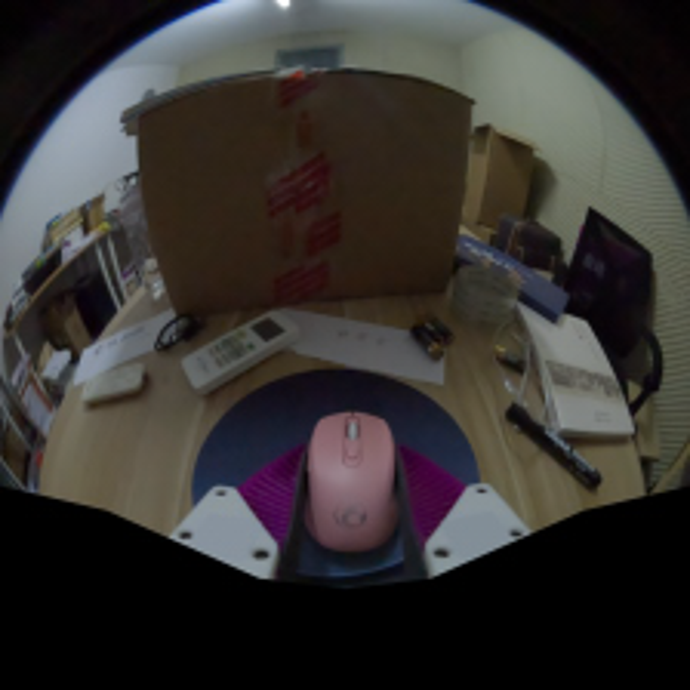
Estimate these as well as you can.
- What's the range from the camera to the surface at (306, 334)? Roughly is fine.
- 32 cm
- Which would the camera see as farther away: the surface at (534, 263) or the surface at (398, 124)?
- the surface at (534, 263)
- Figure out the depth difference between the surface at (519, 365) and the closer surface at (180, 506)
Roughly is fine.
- 12 cm
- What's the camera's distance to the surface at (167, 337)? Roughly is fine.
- 31 cm
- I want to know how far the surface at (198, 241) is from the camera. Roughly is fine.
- 27 cm
